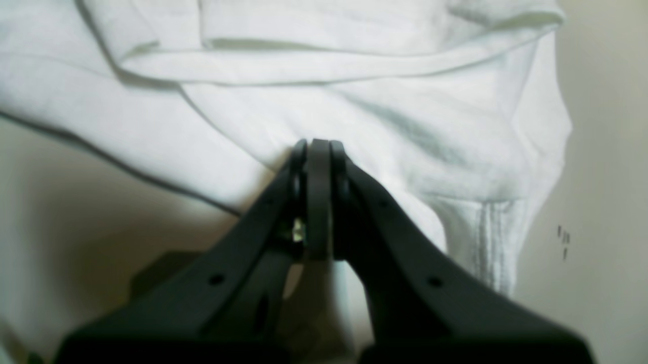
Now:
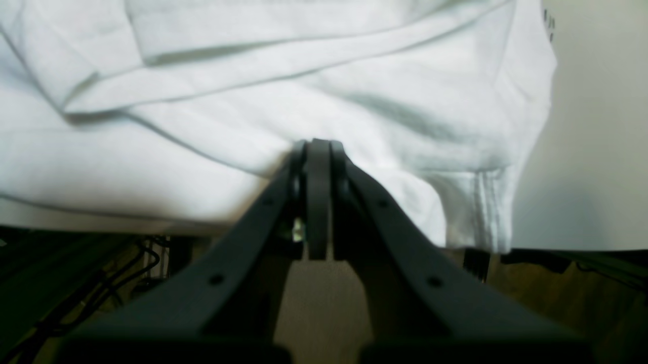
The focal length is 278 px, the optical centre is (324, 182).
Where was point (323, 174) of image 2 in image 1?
on the gripper
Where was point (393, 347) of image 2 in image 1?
on the gripper
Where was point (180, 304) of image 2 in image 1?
on the gripper
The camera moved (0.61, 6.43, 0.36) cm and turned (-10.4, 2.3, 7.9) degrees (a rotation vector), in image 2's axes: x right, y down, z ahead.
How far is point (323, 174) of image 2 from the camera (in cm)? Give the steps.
In image 1: it moves with the camera, so can't triangulate
Depth ≈ 9.3 cm
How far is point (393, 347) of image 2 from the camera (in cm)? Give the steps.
In image 1: it moves with the camera, so can't triangulate
Depth ≈ 4.1 cm
